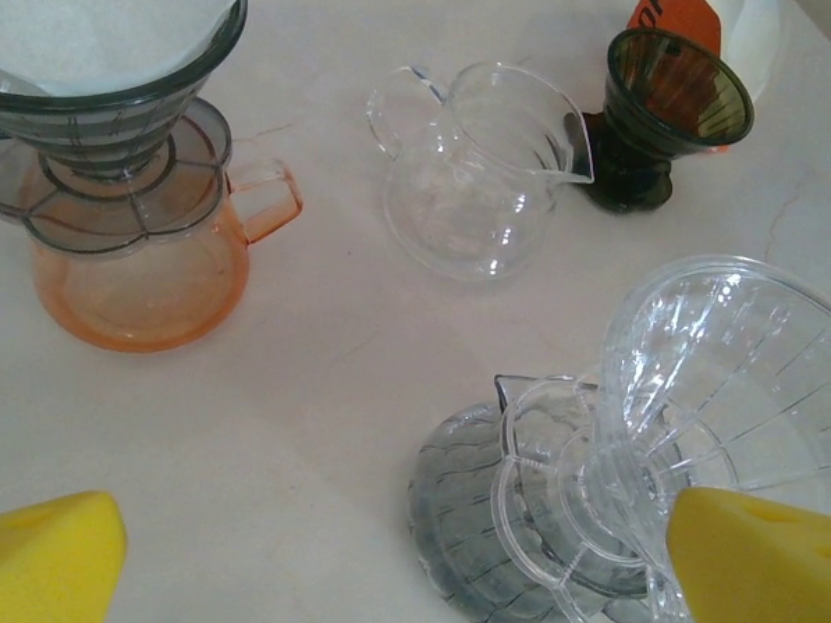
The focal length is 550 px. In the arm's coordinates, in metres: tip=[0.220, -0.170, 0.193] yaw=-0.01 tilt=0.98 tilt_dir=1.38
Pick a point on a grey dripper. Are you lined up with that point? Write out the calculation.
Grey dripper: at (93, 79)
Spot straight below the gripper: (293, 581)
Offset right in the image ~ -0.077 m
Offset up in the image ~ 0.107 m
Image right, in the arm's axes = (cos(yaw), sin(yaw)) = (cos(-0.01), sin(-0.01)) = (1.000, -0.010)
Image up, in the arm's axes = (-sin(yaw), cos(yaw)) = (0.010, 1.000)
Move = offset right * image right + offset up * image up = -0.077 * (1.000, -0.010) + 0.107 * (0.010, 1.000) = (-0.076, 0.108) m
Target = tip + move = (0.220, -0.170) + (-0.076, 0.108) = (0.144, -0.062) m
Distance to move = sqrt((-0.076)**2 + 0.108**2) = 0.132 m
Lined up (within 0.02 m)? 0.132 >= 0.02, so no
